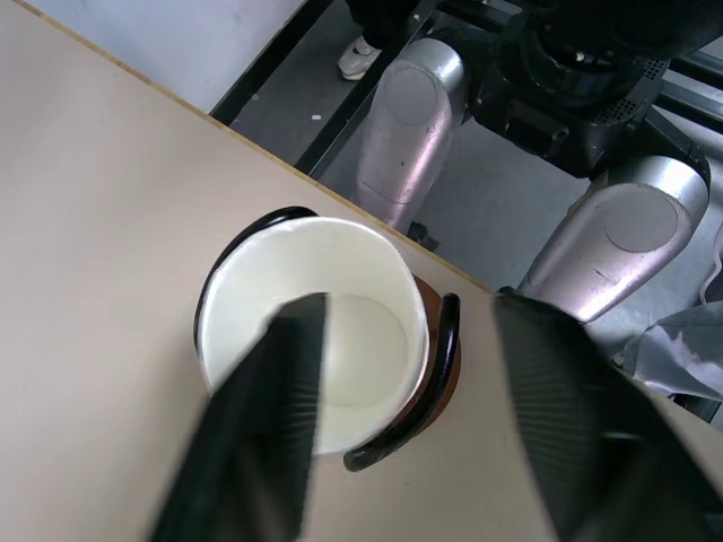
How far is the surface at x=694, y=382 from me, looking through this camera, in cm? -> 67.1 cm.
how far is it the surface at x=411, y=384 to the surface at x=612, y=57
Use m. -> Somewhere around 0.263 m.
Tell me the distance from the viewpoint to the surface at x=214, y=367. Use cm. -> Close to 15.7 cm.
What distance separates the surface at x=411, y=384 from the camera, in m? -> That's 0.149 m.
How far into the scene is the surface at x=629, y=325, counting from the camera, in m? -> 0.843 m, roughly.
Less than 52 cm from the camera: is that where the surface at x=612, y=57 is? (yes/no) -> Yes.
